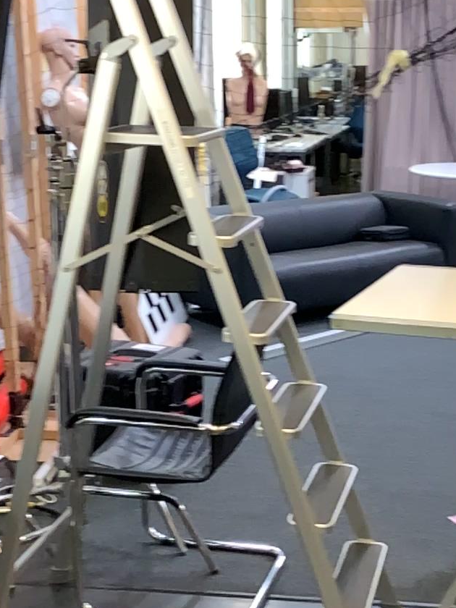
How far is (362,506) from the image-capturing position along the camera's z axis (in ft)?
14.0

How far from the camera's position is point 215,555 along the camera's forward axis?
3.74 meters

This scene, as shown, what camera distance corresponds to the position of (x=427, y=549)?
3.86m

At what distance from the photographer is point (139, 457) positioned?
3650 mm

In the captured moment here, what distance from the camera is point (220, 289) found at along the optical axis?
9.27ft
